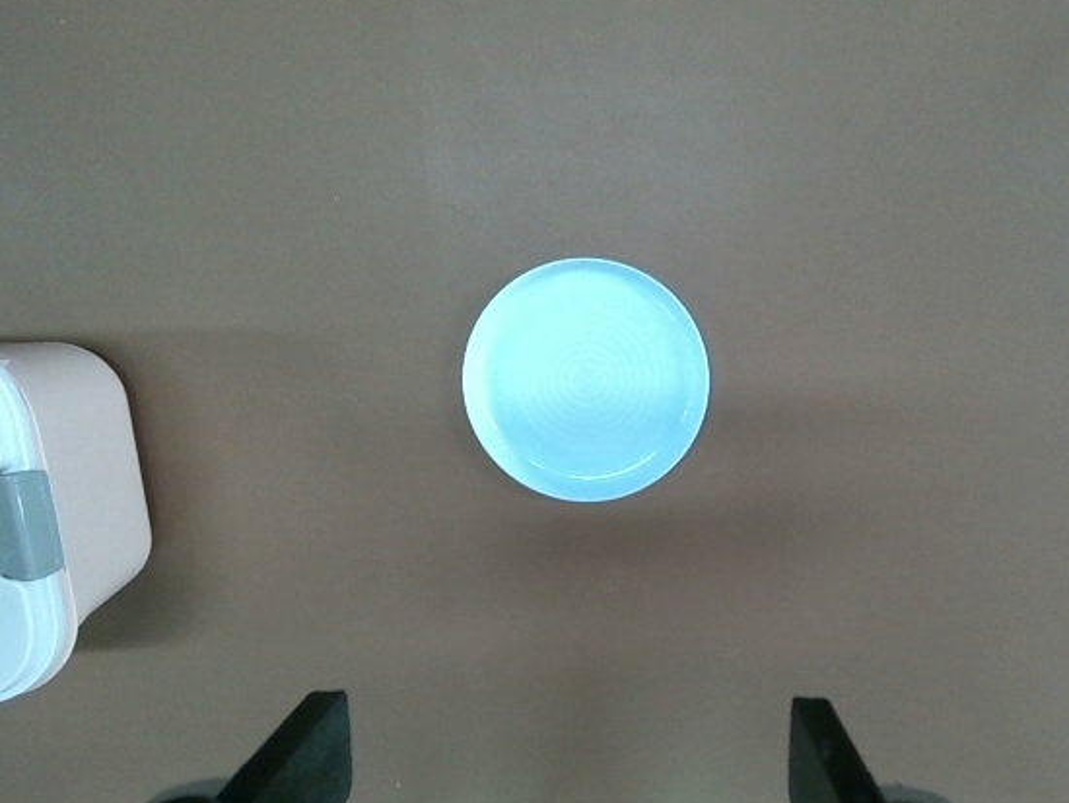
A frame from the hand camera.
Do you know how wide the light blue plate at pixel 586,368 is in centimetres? around 18.5 centimetres
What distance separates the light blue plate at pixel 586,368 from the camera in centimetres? around 57.6 centimetres
